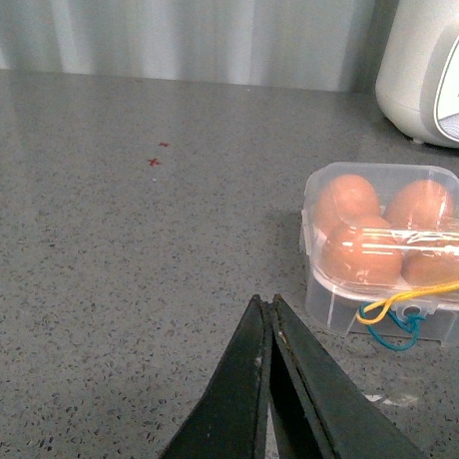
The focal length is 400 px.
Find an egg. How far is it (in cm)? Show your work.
Location: (361, 253)
Edge pixels: (321, 250), (399, 250)
Size in pixels = 399 − 321 = 78 px
Actual size ≈ 3.9 cm
Depth = focal length × actual size / size in pixels = 400 × 3.9 / 78 = 20.0 cm
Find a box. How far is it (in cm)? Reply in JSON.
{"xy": [401, 231], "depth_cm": 21.0}
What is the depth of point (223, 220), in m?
0.32
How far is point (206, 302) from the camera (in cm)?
24.0
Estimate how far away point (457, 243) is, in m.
0.20
